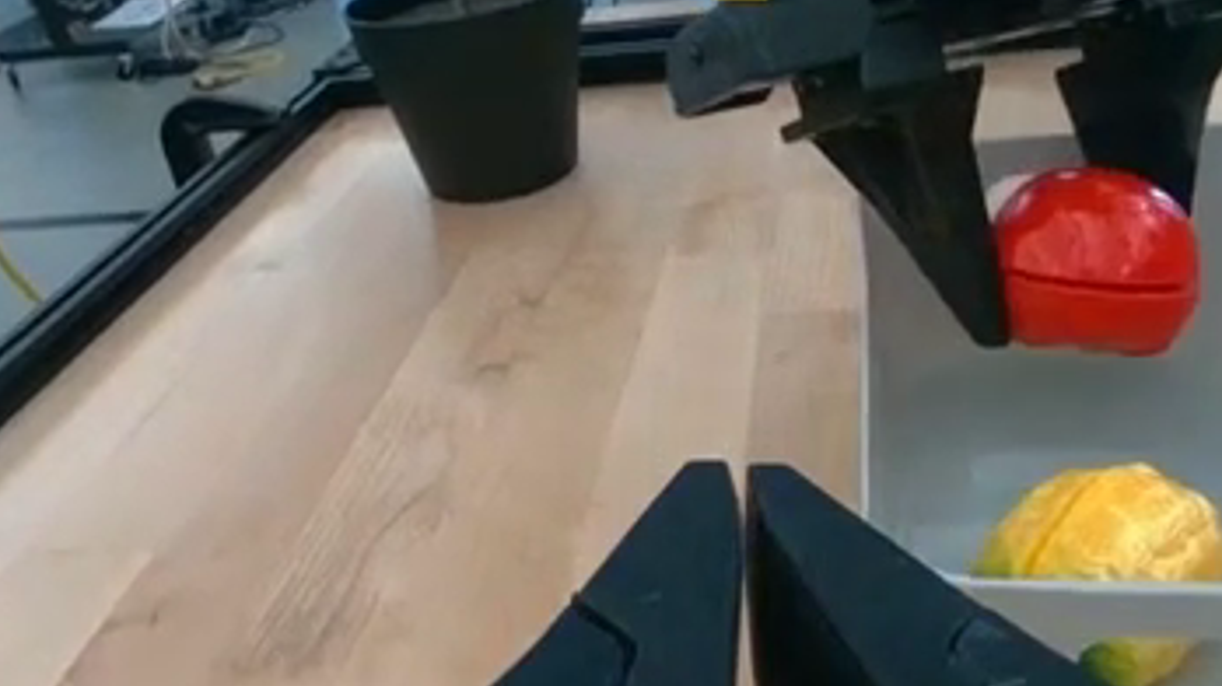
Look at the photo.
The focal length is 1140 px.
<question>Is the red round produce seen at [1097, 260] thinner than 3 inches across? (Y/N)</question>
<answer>Y.</answer>
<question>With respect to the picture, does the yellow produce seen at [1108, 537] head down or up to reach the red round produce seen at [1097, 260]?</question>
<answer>Up.</answer>
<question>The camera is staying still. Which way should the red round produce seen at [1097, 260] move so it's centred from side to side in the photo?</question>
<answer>Left.</answer>
